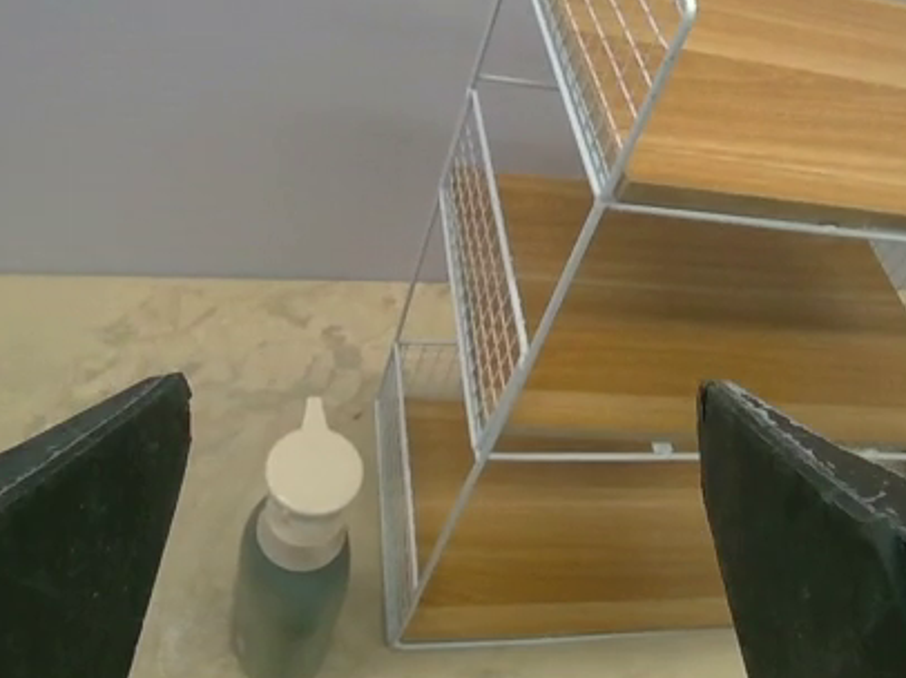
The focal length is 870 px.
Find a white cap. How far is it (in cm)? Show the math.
Location: (311, 467)
Edges: (286, 565), (327, 424)
Apparent size = sqrt((327 - 286)^2 + (565 - 424)^2) = 147 px
Actual size ≈ 7.9 cm
Depth = focal length * actual size / apparent size = 870 * 7.9 / 147 = 46.8 cm
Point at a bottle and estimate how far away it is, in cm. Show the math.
Location: (291, 580)
Edges: (242, 538), (348, 552)
Apparent size = sqrt((348 - 242)^2 + (552 - 538)^2) = 107 px
Actual size ≈ 5.9 cm
Depth = focal length * actual size / apparent size = 870 * 5.9 / 107 = 48.0 cm
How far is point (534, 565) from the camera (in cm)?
62.4
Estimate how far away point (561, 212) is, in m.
0.540
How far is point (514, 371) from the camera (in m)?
0.379
